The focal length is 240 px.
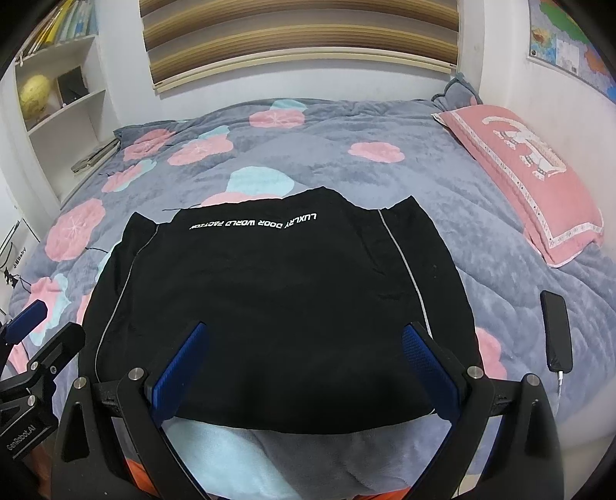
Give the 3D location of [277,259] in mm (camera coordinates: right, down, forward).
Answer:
(-32, 3, 249)

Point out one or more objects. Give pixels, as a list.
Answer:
- phone [556, 330]

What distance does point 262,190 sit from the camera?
496 millimetres

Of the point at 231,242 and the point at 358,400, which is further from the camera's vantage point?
the point at 231,242

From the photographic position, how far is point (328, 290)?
0.227 meters

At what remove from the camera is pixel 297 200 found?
0.991ft

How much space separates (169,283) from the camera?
249 millimetres

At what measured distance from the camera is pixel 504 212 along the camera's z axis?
39.8 centimetres

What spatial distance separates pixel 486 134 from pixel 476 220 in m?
0.387

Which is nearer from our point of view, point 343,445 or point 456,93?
point 343,445

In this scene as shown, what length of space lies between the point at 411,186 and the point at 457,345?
37.3cm

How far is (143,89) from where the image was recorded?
0.685 metres

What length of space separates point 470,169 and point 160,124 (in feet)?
4.102

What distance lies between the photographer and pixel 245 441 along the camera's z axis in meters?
0.176

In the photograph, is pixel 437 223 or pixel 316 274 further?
pixel 437 223

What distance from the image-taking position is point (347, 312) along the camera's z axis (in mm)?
218

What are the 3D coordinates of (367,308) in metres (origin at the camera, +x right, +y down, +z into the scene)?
(0.058, 0.050, 0.221)

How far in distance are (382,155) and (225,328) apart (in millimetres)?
553
